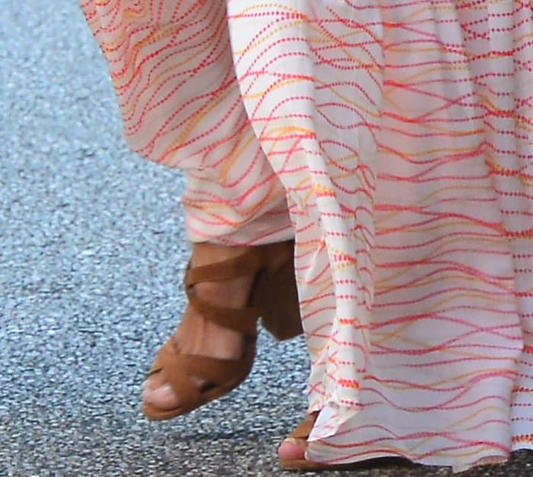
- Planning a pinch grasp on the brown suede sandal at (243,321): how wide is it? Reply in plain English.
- Just about 0.11 meters.
